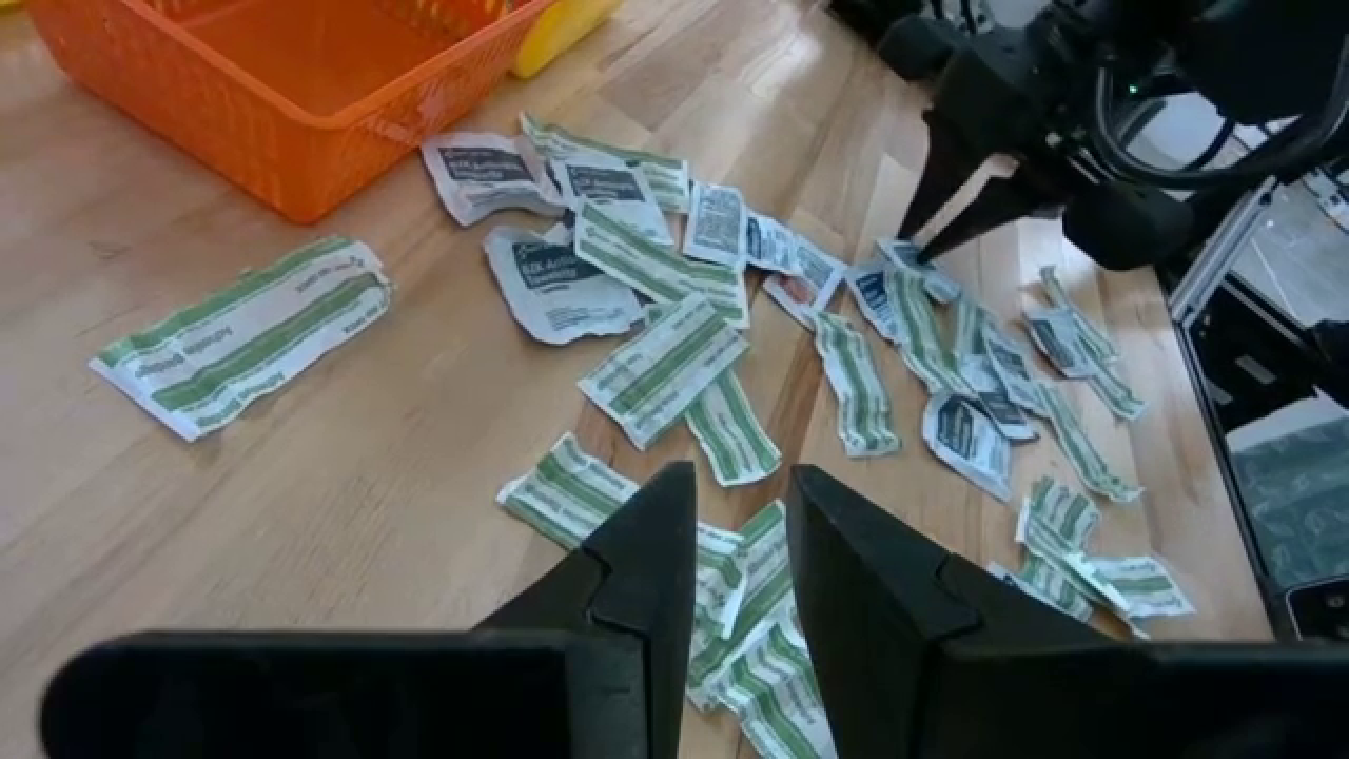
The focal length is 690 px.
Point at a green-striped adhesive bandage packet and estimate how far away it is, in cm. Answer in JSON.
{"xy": [194, 367], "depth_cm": 19.2}
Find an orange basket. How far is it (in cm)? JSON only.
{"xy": [298, 74], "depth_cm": 27.0}
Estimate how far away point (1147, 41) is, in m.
0.30
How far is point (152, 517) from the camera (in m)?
0.17
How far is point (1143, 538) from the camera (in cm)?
38.3
